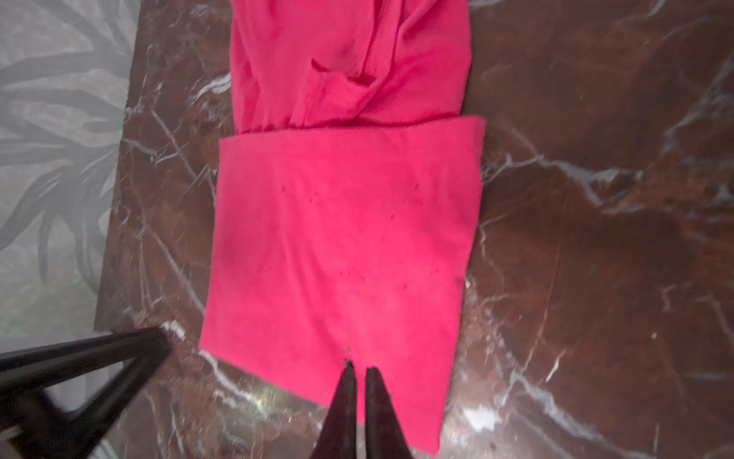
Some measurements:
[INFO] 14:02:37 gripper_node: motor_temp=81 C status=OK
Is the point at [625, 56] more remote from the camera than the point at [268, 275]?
no
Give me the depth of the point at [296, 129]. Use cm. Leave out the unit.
21.1
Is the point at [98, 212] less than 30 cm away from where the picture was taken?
no
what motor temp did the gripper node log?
81 C
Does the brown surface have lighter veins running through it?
Yes, pale veins.
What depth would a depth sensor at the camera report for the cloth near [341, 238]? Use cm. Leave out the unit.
20.3
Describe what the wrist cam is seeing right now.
A bright pink cloth is lying on a dark brown marble-look surface with pale veins, partly spread flat and bunched up toward the top. Dark gripper fingers reach in from the bottom edge, and another black part shows at lower left. The left side has a pale grey area with a leaf-like pattern.
